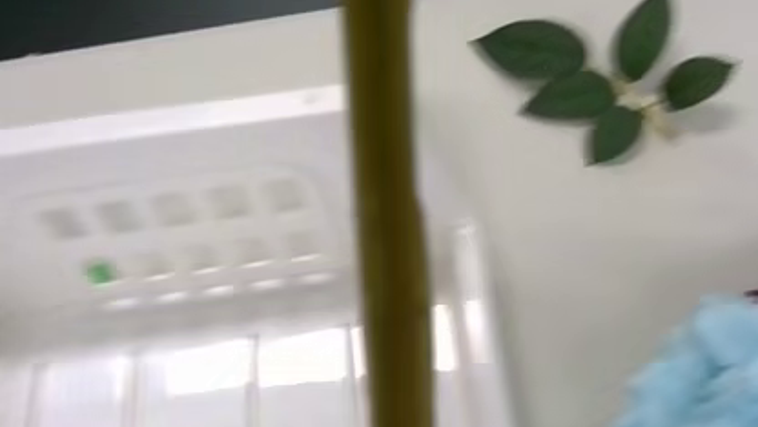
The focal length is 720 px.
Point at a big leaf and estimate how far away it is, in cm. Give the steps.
Location: (523, 50)
Edge pixels: (481, 50), (583, 50)
Size in the image = 583 - 481 = 102 px
Physical size: about 6.4 cm
Depth = focal length * physical size / size in the image = 720 * 6.4 / 102 = 45.2 cm
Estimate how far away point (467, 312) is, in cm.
33.3
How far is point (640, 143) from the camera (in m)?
0.421
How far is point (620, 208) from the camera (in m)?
0.400
